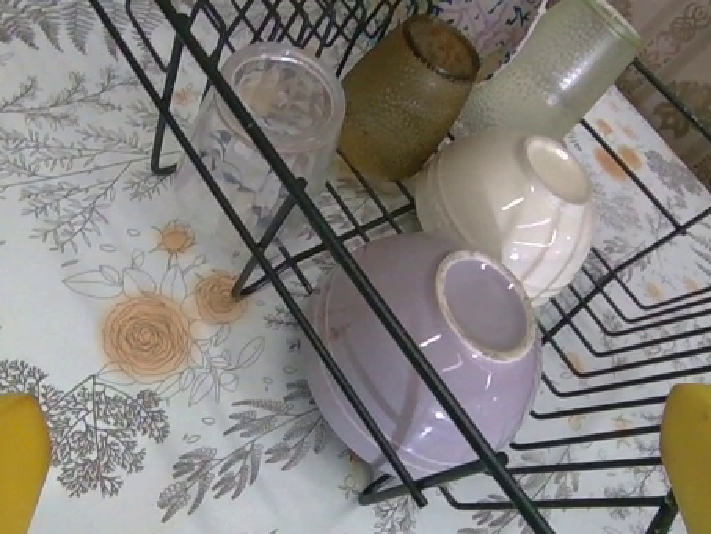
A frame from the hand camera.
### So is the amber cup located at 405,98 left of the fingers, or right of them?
Right

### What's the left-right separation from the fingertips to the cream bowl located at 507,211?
8.8 cm to the right

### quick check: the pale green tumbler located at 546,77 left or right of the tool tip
Right

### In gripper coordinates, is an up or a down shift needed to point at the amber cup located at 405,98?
Down

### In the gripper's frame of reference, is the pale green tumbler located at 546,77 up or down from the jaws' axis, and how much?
3.3 cm down

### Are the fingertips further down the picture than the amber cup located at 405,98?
Yes

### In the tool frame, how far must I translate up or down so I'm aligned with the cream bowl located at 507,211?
7.9 cm down

